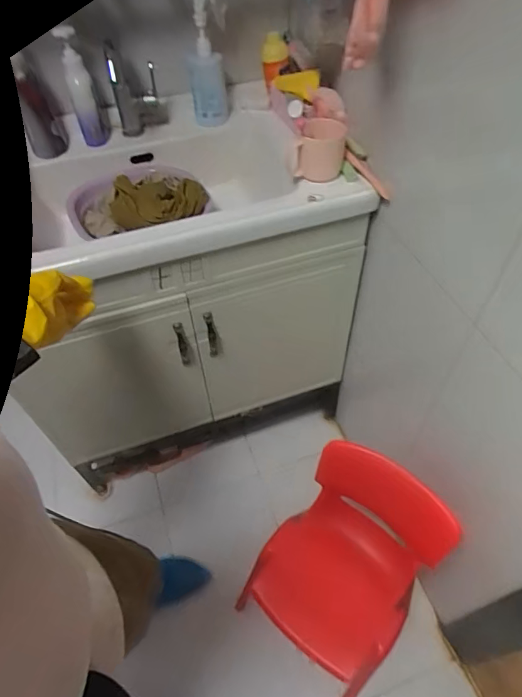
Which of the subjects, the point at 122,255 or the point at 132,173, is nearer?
the point at 122,255

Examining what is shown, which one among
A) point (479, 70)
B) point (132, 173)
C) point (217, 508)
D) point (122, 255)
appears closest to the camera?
point (122, 255)

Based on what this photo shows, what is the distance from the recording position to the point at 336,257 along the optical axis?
97.8cm

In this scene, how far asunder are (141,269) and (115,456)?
0.689m

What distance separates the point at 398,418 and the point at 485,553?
0.441 metres

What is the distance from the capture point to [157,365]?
3.287 feet

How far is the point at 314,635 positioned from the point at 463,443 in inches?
27.40

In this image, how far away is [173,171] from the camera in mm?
1083

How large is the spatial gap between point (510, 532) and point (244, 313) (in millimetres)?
963

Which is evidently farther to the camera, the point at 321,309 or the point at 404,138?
the point at 404,138

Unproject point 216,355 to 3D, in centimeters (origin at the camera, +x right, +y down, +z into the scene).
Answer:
(-10.6, 1.6, 106.5)

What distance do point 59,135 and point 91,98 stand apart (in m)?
0.110

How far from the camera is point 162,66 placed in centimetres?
106.8

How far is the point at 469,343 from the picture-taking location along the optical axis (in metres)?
1.189

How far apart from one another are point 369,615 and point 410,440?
598mm

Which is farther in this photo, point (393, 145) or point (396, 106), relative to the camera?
point (393, 145)

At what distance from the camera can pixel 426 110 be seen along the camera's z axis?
3.548 ft

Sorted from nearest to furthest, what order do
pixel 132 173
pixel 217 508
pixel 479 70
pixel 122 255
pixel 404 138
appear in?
pixel 122 255 → pixel 479 70 → pixel 132 173 → pixel 404 138 → pixel 217 508

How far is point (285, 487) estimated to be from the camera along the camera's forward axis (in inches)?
58.37

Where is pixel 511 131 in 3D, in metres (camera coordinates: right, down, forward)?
(0.580, -0.501, 1.040)

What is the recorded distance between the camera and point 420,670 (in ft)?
3.575

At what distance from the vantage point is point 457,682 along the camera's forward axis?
106.7 centimetres

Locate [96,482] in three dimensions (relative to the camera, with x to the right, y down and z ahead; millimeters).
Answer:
(-489, 399, 1341)
